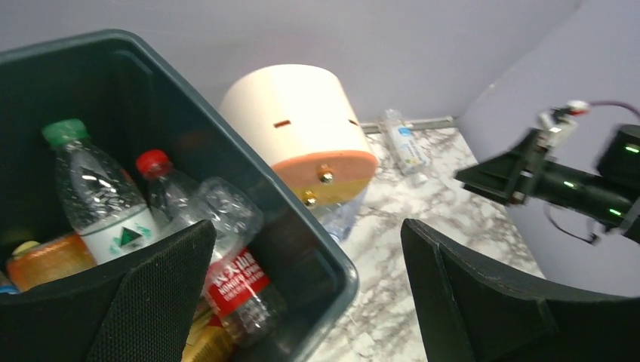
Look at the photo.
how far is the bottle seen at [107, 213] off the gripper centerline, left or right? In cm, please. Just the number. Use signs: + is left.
19.0
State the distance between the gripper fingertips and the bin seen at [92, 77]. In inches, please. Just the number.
10.8
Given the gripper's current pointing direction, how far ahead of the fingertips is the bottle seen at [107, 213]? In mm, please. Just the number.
92
